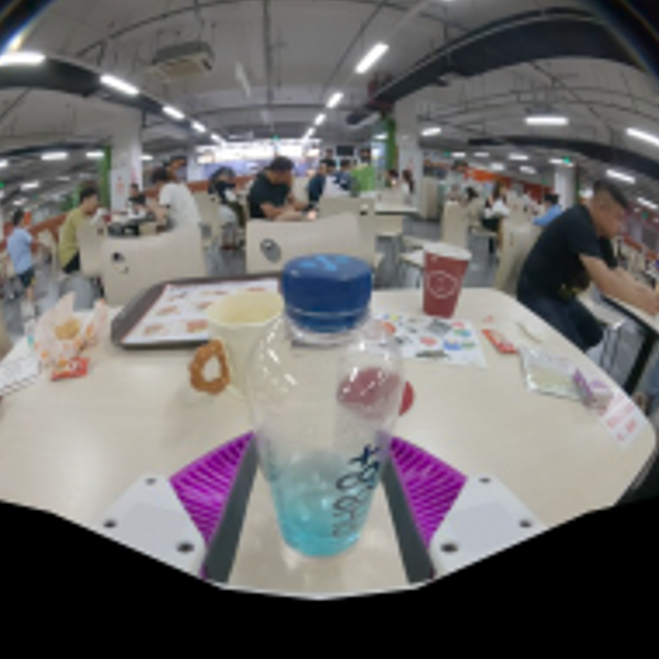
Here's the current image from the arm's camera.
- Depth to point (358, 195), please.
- 233.9 centimetres
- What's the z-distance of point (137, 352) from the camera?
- 41.1 centimetres
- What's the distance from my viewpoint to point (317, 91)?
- 514.0 centimetres
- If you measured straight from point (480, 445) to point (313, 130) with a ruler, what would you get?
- 796.7 centimetres
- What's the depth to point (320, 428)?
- 9.3 centimetres
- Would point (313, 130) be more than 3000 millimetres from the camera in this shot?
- yes
